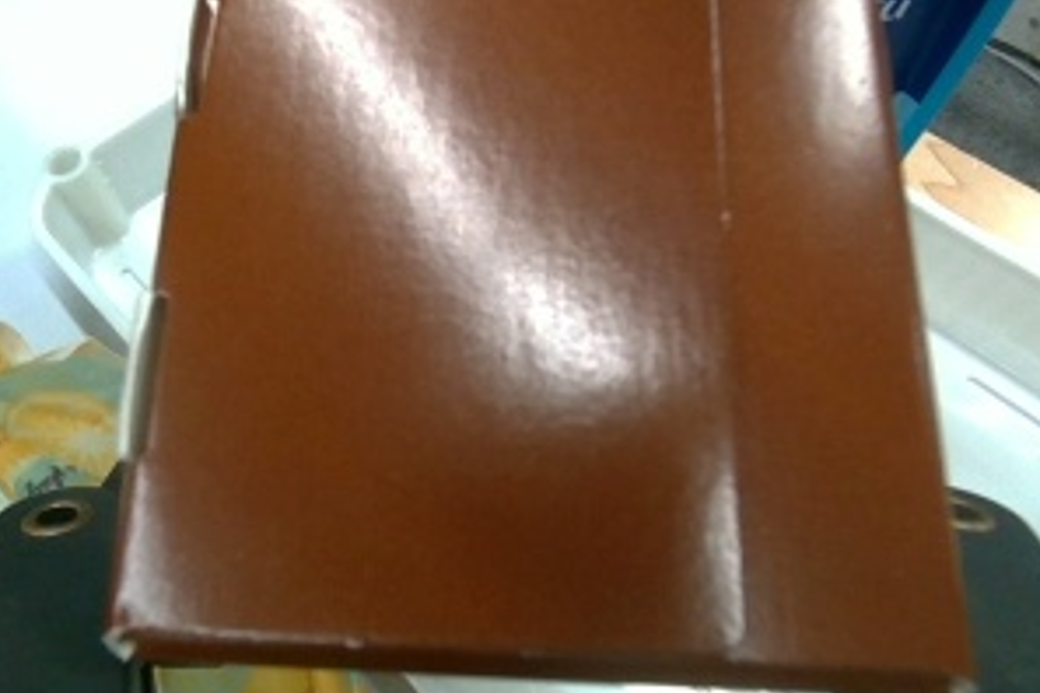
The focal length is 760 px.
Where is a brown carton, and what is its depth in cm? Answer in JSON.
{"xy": [520, 320], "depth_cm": 6.3}
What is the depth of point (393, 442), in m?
0.061
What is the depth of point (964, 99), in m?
1.208
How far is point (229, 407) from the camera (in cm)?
6.2
